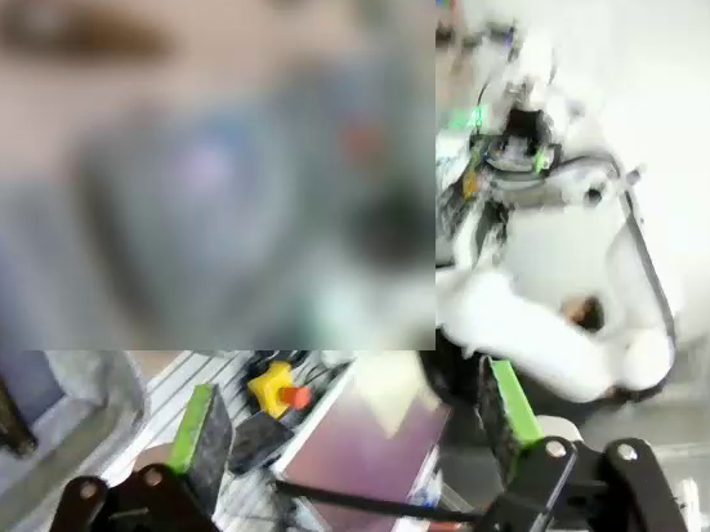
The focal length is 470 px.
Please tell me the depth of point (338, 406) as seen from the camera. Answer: 37.9 in.
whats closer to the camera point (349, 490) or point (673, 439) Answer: Point (349, 490).
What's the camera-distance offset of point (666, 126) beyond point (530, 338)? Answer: 83.5 in.
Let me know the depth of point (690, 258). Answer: 129.0 in.
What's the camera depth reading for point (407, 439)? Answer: 44.6 in.
